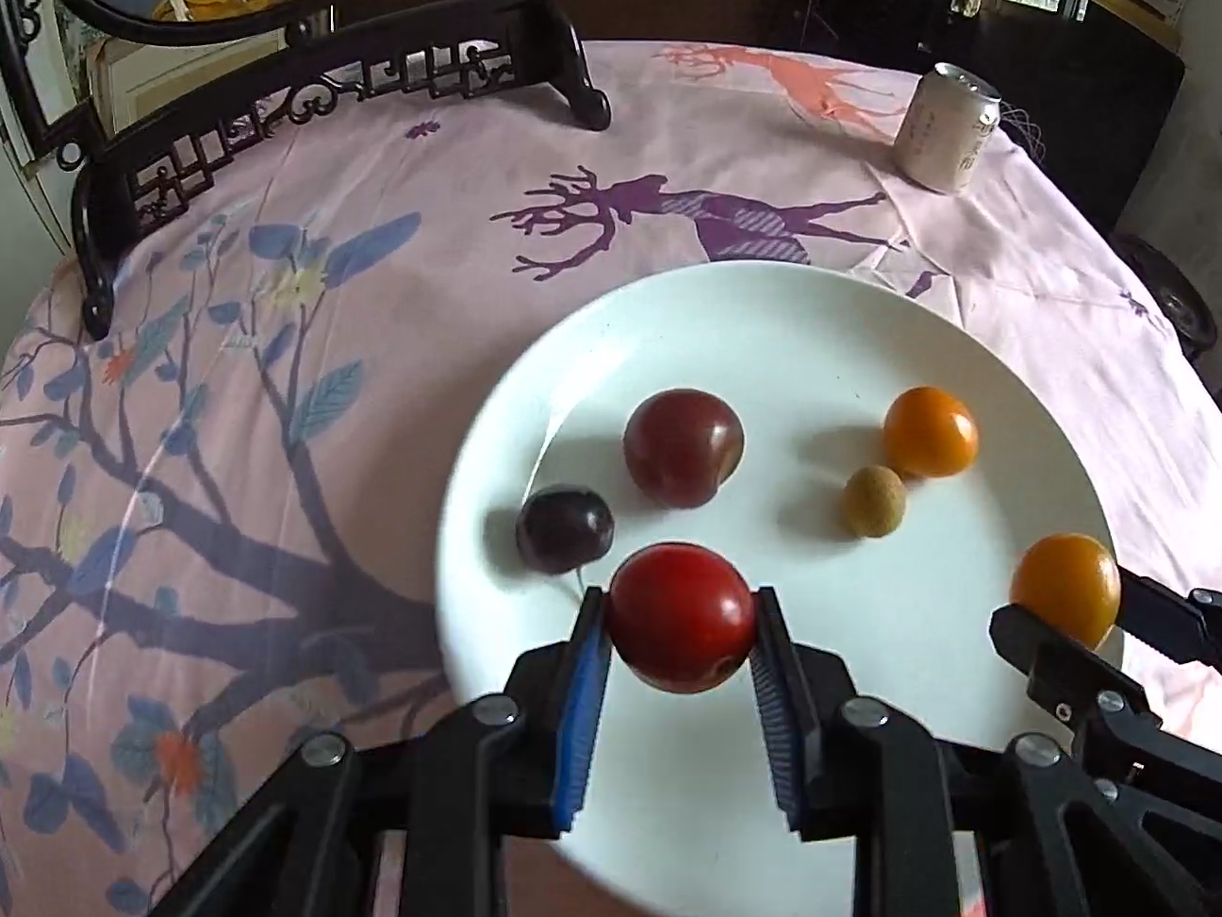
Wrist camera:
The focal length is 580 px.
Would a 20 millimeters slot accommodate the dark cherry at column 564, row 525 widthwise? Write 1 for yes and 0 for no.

0

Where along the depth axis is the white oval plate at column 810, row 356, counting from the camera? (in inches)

9.7 inches.

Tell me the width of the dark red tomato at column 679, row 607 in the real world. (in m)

0.028 meters.

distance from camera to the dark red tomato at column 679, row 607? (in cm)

10.3 centimeters.

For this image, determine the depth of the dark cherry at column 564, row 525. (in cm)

17.1 centimeters.

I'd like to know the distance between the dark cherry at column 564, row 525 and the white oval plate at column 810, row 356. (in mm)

135 millimeters.

